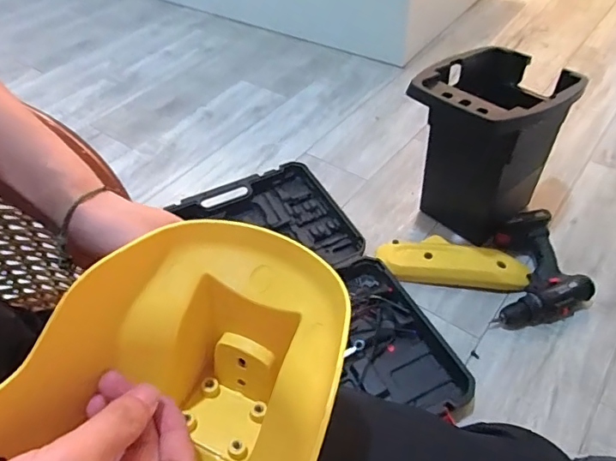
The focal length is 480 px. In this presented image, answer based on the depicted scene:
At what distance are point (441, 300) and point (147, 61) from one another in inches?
50.19

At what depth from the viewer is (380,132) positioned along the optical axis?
127.9 centimetres

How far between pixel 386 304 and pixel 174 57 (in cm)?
123.8

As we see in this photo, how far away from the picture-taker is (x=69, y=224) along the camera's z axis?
294mm

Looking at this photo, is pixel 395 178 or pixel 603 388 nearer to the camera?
pixel 603 388

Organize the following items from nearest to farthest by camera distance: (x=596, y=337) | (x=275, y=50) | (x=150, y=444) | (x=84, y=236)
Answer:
(x=150, y=444) → (x=84, y=236) → (x=596, y=337) → (x=275, y=50)

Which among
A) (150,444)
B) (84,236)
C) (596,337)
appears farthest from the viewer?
(596,337)

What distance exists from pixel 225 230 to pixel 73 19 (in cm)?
208.2

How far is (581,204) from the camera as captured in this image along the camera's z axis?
1107 mm

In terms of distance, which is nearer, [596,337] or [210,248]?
[210,248]

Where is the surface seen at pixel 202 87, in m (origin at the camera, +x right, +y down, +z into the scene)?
(-0.332, -0.452, 1.530)

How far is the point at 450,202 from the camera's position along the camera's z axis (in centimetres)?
103.6

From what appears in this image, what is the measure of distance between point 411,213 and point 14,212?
82.8cm

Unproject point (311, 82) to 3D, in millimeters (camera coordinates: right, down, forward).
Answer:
(12, -463, 1515)

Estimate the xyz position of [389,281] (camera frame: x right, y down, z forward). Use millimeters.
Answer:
(157, 99, 936)

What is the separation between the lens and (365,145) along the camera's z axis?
1.260 m

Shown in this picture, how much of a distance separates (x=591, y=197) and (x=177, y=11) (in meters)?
1.574

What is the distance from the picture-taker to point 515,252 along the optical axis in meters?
0.980

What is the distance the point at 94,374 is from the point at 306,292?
121mm

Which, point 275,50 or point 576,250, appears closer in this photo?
point 576,250

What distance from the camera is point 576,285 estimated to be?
879mm

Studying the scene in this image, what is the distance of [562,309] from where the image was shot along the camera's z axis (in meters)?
0.865

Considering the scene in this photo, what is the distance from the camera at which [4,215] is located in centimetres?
46.5
